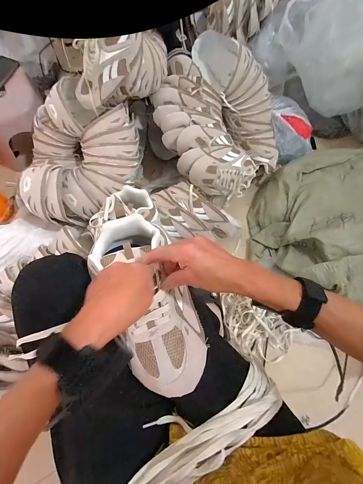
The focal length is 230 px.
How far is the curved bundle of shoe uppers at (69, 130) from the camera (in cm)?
65.5
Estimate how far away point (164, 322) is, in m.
0.276
